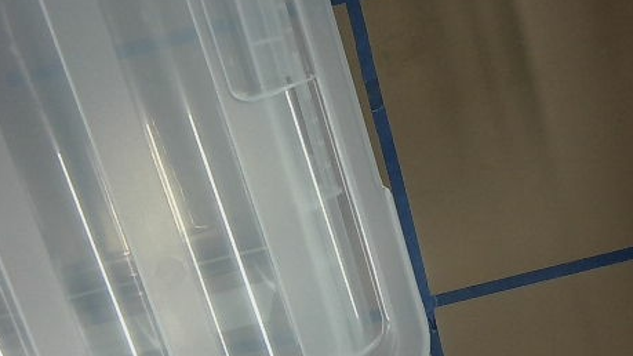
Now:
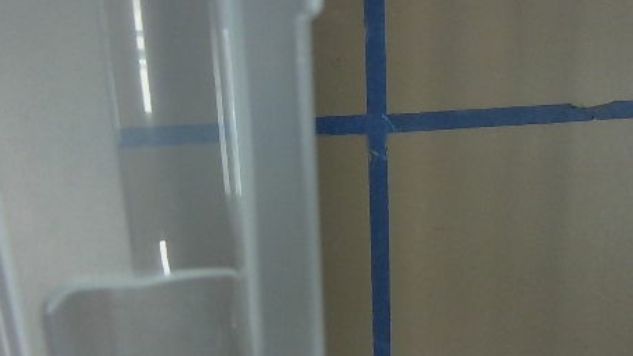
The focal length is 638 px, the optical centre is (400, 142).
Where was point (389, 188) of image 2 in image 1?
out of view
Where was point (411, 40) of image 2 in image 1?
out of view
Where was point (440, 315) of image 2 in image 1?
out of view
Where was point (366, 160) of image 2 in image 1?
out of view
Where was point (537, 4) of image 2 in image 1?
out of view
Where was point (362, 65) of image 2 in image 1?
out of view
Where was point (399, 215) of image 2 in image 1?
out of view
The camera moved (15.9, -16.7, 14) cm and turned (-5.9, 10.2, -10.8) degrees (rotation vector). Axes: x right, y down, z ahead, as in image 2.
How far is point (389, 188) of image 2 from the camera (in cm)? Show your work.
Match in image 1: out of view, so can't triangulate
Depth ≈ 33.1 cm
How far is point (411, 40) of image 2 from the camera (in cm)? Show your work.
Match in image 1: out of view, so can't triangulate
Depth ≈ 31.1 cm
